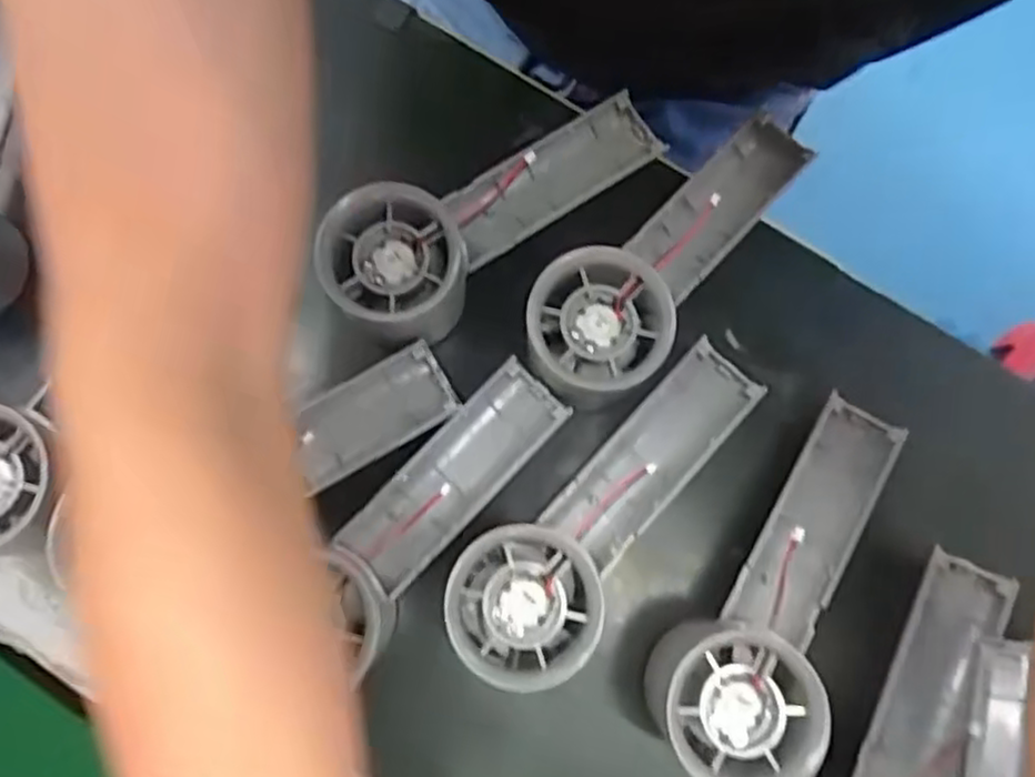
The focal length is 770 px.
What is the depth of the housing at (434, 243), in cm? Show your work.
Endpoints: (355, 323), (626, 93)
Physical size: about 15.2 cm
Apparent size = sqrt((626 - 355)^2 + (323 - 93)^2) = 355 px
Distance = focal length * physical size / apparent size = 770 * 15.2 / 355 = 33.0 cm
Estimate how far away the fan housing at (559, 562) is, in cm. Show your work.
Endpoints: (706, 335), (478, 678)
Physical size: about 16.3 cm
Apparent size = sqrt((706 - 478)^2 + (678 - 335)^2) = 412 px
Distance = focal length * physical size / apparent size = 770 * 16.3 / 412 = 30.5 cm
